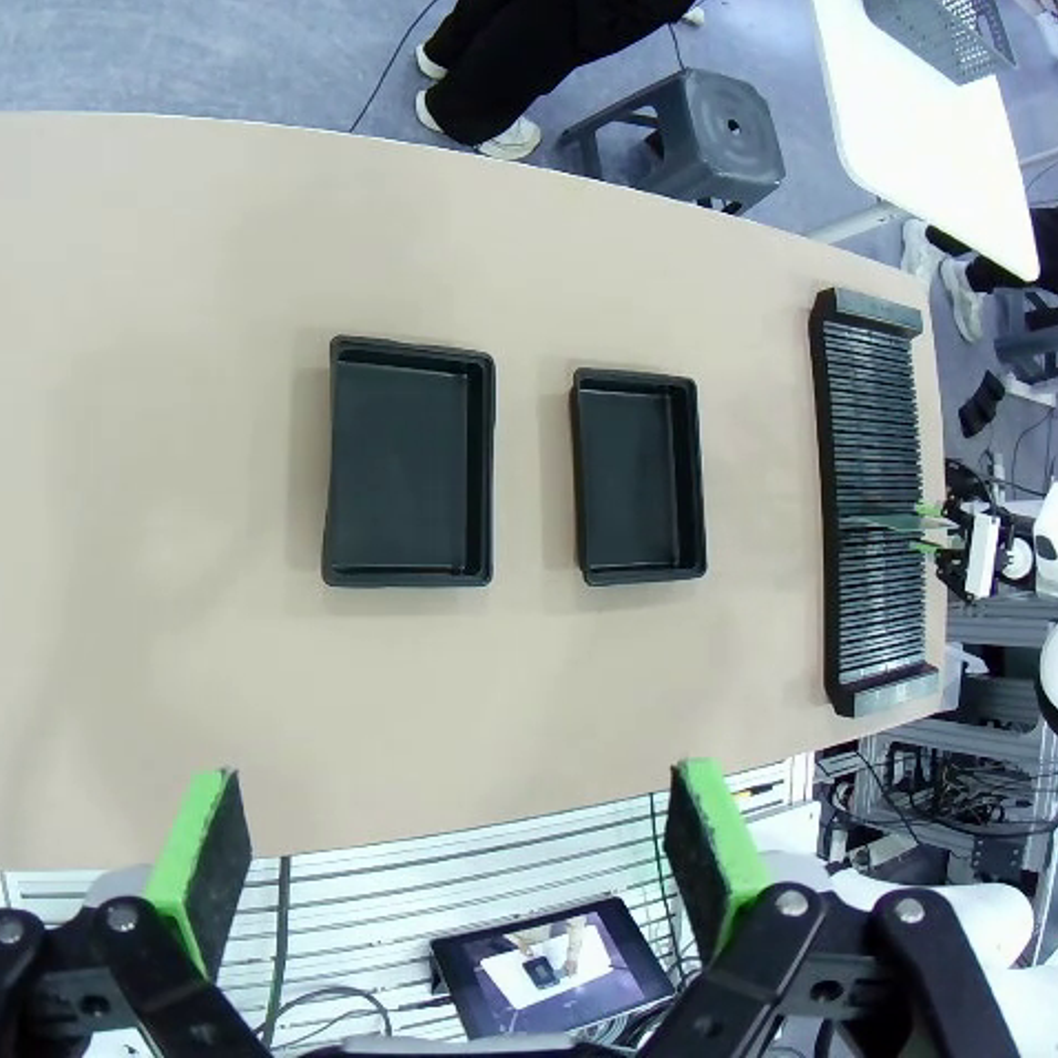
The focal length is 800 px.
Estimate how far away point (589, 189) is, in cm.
71.6
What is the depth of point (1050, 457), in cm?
275.0
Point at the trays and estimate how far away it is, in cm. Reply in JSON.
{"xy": [408, 461], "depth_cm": 64.1}
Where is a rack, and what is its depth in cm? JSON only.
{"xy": [875, 505], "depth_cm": 84.5}
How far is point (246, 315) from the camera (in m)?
0.589
